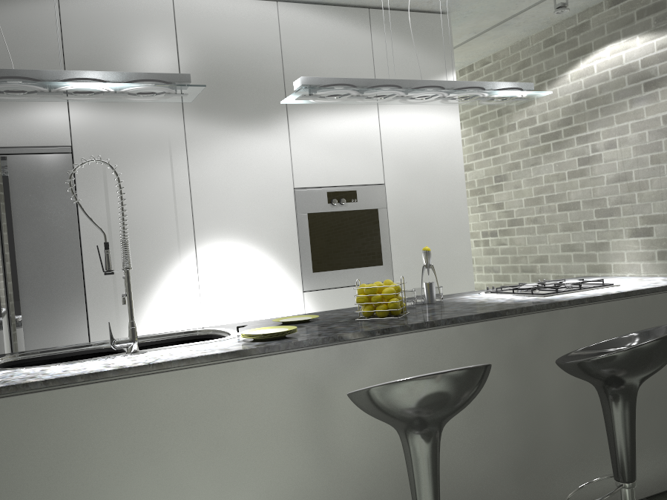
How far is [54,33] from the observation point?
3824 millimetres

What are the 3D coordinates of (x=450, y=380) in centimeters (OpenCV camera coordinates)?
(33, 37, 186)

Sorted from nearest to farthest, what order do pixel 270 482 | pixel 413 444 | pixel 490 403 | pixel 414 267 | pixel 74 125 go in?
1. pixel 413 444
2. pixel 270 482
3. pixel 490 403
4. pixel 74 125
5. pixel 414 267

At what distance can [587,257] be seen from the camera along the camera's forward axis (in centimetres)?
542

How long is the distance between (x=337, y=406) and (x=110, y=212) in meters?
2.17

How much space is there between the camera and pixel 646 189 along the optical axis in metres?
4.86

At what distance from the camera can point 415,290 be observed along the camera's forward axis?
344cm

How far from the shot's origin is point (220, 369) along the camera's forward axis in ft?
7.36

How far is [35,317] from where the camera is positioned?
12.1 ft

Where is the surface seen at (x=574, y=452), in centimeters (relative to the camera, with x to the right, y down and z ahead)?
(105, 89, 289)

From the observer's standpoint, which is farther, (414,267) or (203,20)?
(414,267)

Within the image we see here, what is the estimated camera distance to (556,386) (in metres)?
2.86

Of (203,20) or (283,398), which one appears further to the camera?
(203,20)

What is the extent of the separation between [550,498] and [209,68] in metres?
3.14

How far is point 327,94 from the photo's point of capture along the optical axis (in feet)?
10.4

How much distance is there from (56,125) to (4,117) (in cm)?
27

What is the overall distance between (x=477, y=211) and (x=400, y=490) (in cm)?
453

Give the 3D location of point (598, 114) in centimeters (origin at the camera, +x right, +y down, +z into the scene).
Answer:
(208, -106, 520)

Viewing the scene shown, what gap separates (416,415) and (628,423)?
3.03ft

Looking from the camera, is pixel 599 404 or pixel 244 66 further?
pixel 244 66

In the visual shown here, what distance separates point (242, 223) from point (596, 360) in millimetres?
2583

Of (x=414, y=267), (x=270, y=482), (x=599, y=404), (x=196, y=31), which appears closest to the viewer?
(x=270, y=482)

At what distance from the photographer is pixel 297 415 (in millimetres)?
2356
